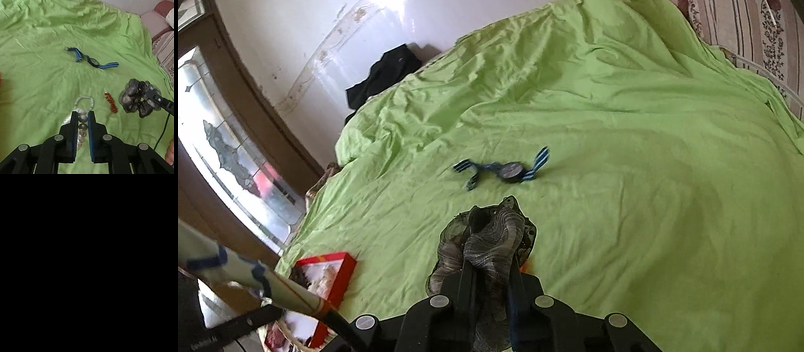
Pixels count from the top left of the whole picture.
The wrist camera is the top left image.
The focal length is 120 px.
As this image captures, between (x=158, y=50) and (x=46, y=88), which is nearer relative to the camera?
(x=46, y=88)

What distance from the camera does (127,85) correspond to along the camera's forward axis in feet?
0.89

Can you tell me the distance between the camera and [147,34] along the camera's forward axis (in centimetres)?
65.8

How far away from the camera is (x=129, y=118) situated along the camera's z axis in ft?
1.11

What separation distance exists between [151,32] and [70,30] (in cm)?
59.1

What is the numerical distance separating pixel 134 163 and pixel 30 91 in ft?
0.91

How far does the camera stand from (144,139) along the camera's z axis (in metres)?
0.30

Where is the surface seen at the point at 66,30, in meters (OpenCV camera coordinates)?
(-0.093, -0.257, 0.486)

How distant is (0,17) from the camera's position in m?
0.34

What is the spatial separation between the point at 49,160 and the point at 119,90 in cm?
37.8

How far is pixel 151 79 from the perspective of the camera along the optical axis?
0.52 m

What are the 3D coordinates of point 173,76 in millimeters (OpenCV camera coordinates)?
(506, -56, 538)

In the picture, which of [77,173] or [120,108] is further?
[120,108]

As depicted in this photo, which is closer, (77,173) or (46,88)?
(77,173)

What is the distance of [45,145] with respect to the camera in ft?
0.23

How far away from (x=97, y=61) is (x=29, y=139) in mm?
375

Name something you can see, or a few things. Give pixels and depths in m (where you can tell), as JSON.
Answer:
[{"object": "blue striped watch", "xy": [92, 61], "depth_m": 0.441}, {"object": "white pearl bracelet", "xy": [82, 118]}, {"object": "pale green bead bracelet", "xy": [84, 103]}, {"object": "green sheet", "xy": [38, 63], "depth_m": 0.338}, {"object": "amber bead bracelet", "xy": [111, 102]}]

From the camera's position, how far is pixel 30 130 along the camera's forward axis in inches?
8.49
